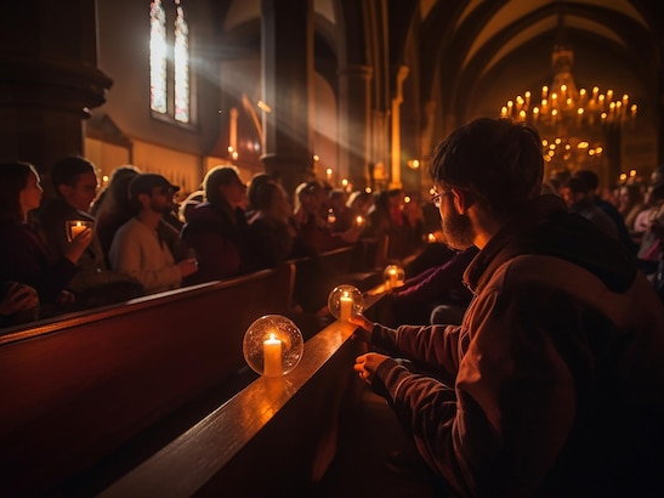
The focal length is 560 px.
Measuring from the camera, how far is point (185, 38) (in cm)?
1802

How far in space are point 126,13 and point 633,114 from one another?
13.7 m

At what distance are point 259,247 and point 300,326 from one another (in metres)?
0.71

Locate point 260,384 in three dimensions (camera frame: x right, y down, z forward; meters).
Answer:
(-0.23, 0.44, 1.82)

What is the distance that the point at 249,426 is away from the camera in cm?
143

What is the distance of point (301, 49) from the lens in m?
7.92

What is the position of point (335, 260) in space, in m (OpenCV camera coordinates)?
(0.04, 0.12, 6.08)

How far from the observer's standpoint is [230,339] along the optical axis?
3762mm

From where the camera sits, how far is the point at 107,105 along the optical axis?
13.7 meters

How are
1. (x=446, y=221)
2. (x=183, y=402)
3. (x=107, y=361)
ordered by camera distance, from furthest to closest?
(x=183, y=402)
(x=107, y=361)
(x=446, y=221)

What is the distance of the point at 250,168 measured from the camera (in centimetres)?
2122

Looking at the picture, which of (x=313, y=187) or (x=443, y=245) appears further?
(x=313, y=187)

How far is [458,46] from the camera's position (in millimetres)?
22675

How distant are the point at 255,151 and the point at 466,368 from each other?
2087 centimetres

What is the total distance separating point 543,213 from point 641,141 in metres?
27.4

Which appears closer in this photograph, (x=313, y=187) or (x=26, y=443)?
(x=26, y=443)

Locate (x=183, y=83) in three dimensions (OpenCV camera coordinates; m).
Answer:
(-4.77, -5.34, 18.08)

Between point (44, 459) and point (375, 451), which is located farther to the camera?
point (375, 451)

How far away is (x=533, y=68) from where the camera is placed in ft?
89.0

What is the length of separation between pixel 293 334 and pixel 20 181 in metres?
1.88

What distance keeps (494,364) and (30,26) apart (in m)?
3.76

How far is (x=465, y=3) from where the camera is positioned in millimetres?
18766

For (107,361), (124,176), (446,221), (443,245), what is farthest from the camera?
(443,245)
